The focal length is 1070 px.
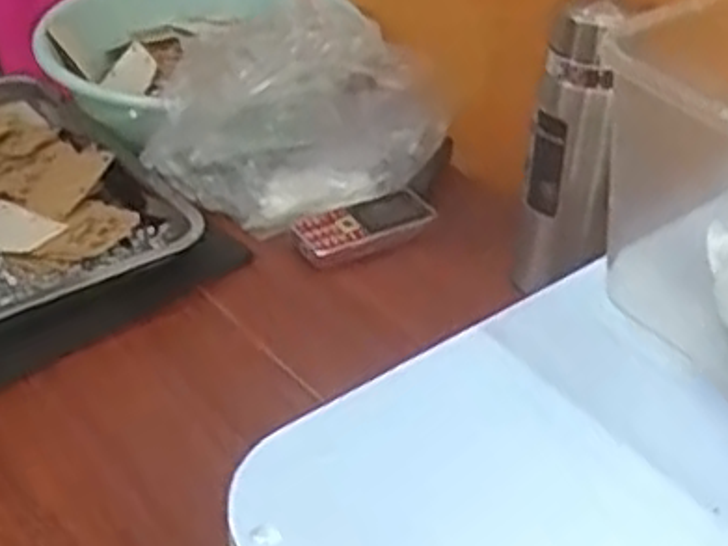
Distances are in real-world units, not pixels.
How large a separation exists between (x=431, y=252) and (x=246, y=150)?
183mm

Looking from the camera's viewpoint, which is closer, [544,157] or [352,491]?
[352,491]

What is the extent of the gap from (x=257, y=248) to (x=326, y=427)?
0.441 m

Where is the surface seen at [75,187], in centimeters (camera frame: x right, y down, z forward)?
(-24.9, -7.4, 92.0)

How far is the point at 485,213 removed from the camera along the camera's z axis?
0.965m

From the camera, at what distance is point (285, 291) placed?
0.880m

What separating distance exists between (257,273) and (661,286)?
0.413 metres

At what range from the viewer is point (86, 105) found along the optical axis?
950 millimetres

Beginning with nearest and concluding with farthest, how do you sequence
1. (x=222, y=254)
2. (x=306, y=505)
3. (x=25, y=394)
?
(x=306, y=505) < (x=25, y=394) < (x=222, y=254)

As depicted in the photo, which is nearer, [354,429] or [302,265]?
[354,429]

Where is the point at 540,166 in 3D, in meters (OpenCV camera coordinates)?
(0.131, -0.079, 0.797)

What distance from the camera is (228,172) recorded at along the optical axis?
94.5cm

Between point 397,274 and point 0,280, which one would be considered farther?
point 397,274

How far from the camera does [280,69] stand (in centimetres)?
85.7

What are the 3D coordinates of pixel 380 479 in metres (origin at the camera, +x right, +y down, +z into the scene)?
(0.007, 0.089, 0.463)

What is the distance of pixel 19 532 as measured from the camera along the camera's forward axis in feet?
2.031

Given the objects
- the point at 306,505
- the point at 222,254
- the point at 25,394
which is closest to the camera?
the point at 306,505

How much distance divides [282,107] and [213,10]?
0.287 meters

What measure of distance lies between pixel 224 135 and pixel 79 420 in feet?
0.883

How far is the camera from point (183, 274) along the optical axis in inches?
32.88

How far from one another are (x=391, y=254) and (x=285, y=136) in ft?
0.457

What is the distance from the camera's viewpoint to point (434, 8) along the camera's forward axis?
142.1 centimetres

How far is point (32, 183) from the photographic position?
3.086 ft
